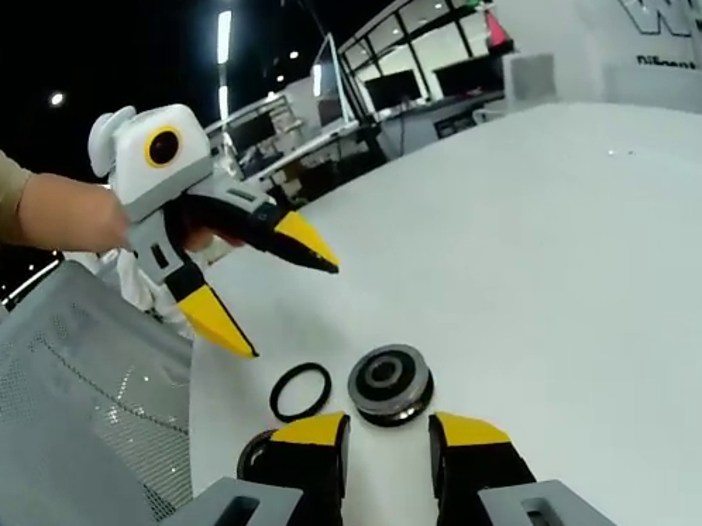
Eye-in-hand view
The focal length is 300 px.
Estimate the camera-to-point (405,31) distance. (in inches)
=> 108.7 in.
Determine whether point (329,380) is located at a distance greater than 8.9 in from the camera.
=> No.
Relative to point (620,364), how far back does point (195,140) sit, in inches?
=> 3.1 in.
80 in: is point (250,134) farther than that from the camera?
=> Yes.
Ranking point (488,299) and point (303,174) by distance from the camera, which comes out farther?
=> Point (303,174).
